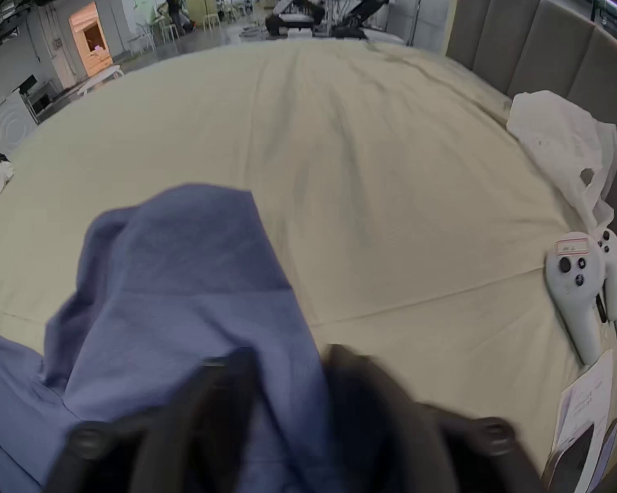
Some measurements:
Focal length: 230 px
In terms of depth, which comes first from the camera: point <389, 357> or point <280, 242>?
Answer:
point <389, 357>
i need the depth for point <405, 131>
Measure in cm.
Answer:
21.3
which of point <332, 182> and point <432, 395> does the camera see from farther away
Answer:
point <332, 182>
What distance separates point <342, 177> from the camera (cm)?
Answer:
17.2
